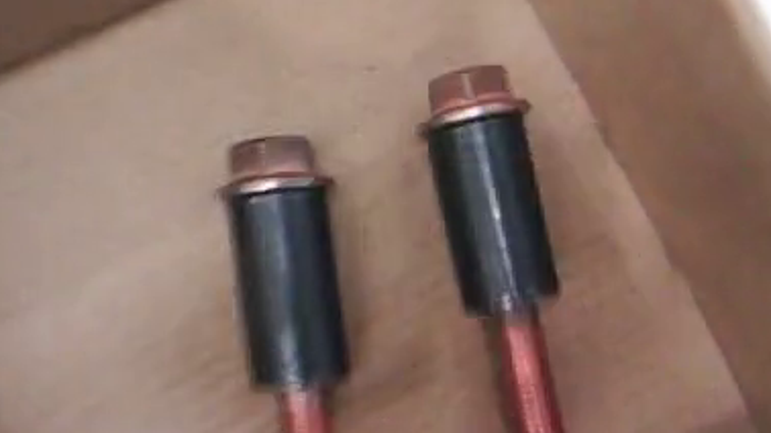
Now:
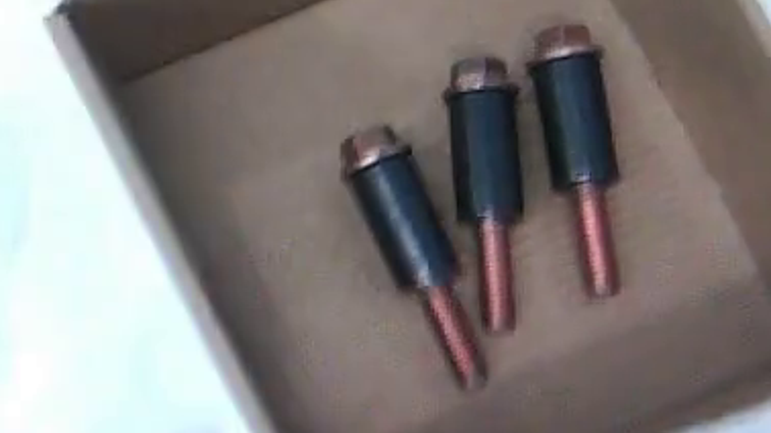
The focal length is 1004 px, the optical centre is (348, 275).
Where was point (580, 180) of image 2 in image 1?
[501, 297]
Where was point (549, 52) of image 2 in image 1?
[449, 111]
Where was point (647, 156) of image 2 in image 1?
[590, 244]
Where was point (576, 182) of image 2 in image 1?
[495, 300]
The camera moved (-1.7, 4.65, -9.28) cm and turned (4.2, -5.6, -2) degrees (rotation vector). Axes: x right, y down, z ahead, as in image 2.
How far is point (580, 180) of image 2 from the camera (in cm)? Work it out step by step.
In image 1: (501, 297)
Lens distortion: small
With the camera's turn undone = (501, 297) rotated by (-4.2, 5.6, 2) degrees = (602, 379)
Shift in y = 379 − 180 = 199 px
Pixels from centre = 379 − 275 = 104 px
Depth = (focal length × move down − pixels from centre × move ahead) / shift = (1004 × 4.65 − 104 × (-9.28)) / 199 = (4668.6 − (-965.12)) / 199 = 5633.72 / 199 = 28.3 cm
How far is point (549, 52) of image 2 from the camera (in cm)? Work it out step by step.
In image 1: (449, 111)
Lens distortion: small
With the camera's turn undone = (449, 111) rotated by (-4.2, 5.6, 2) degrees = (553, 189)
Shift in y = 189 − 52 = 137 px
Pixels from centre = 189 − 275 = -86 px
Depth = (focal length × move down − pixels from centre × move ahead) / shift = (1004 × 4.65 − (-86) × (-9.28)) / 137 = (4668.6 − 798.08) / 137 = 3870.52 / 137 = 28.3 cm
